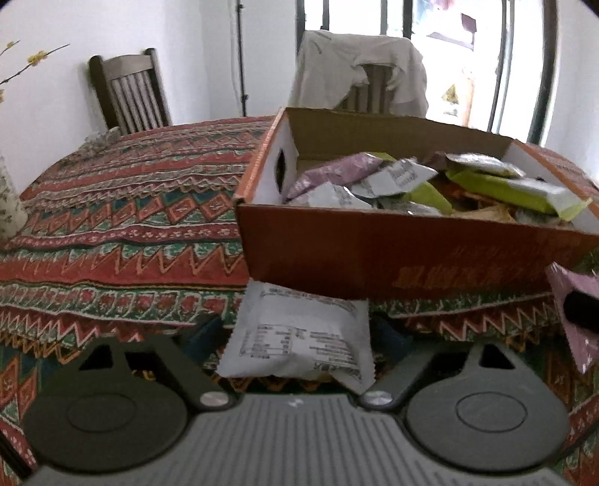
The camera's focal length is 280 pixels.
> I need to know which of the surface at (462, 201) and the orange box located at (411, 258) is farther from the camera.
I think the surface at (462, 201).
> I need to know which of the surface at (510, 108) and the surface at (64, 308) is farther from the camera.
I think the surface at (510, 108).
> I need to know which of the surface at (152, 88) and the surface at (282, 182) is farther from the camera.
I think the surface at (152, 88).
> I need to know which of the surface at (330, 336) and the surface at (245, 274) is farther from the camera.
I think the surface at (245, 274).
